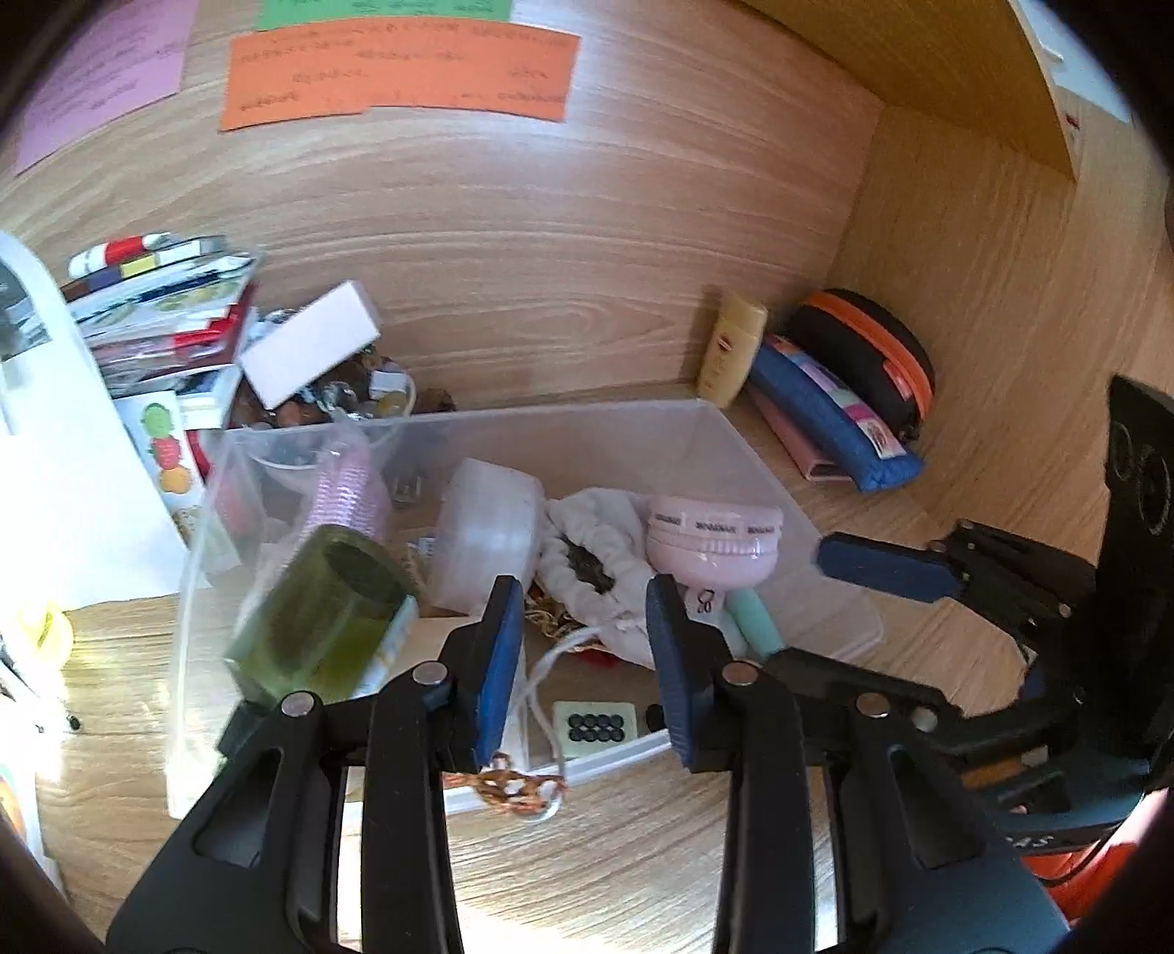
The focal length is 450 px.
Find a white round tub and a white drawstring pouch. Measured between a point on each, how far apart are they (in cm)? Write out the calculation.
White round tub: at (487, 527), depth: about 15.9 cm
White drawstring pouch: at (588, 544), depth: about 18.7 cm
Offset in the image plane: about 3.8 cm
Depth offset = 18.7 - 15.9 = 2.8 cm
Total distance = sqrt(offset in the image plane^2 + depth offset^2) = sqrt(3.8^2 + 2.8^2) = 4.7 cm
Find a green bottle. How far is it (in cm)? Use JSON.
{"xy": [322, 614], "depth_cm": 9.4}
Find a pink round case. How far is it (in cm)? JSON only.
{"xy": [713, 540], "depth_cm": 17.3}
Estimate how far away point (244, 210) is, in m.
0.166
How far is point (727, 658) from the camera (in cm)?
8.4
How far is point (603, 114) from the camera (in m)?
0.222
